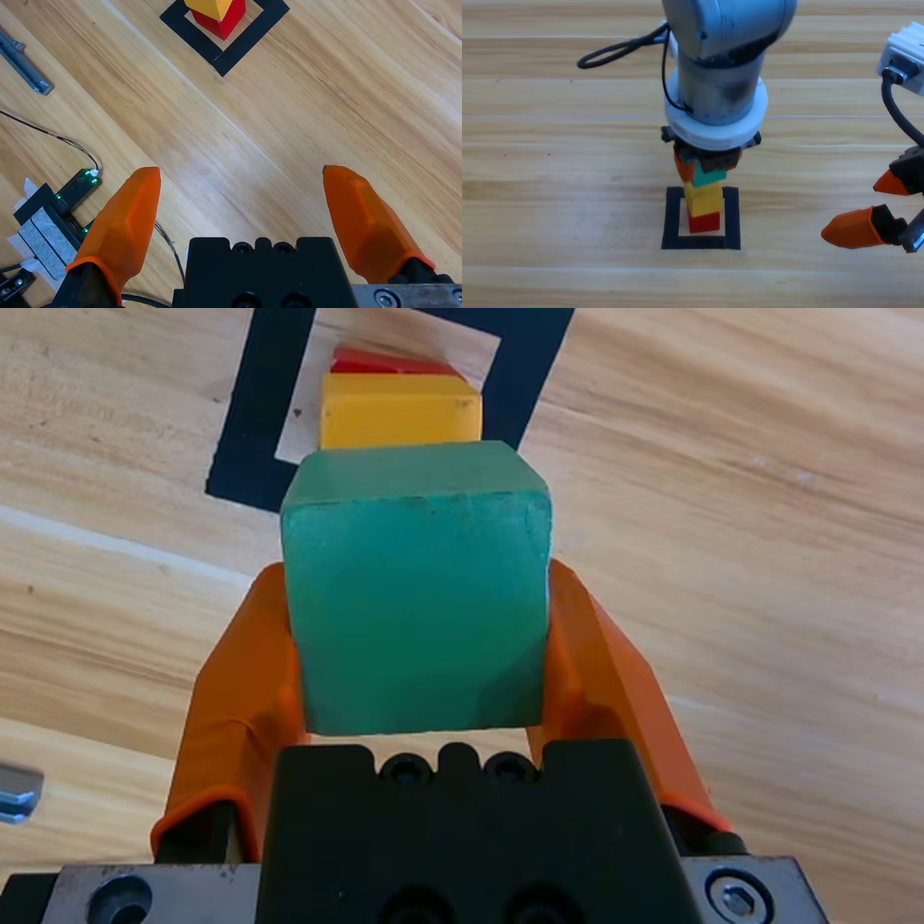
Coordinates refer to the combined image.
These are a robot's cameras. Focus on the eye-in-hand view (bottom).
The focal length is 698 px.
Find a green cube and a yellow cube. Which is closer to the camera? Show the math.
Green cube: pixel (418, 584), depth ≈ 11.3 cm
Yellow cube: pixel (401, 413), depth ≈ 16.2 cm
Depths: 11.3 < 16.2
Closer to the camera: green cube
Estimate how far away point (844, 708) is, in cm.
29.1
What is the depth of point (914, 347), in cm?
23.9
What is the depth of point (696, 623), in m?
0.275
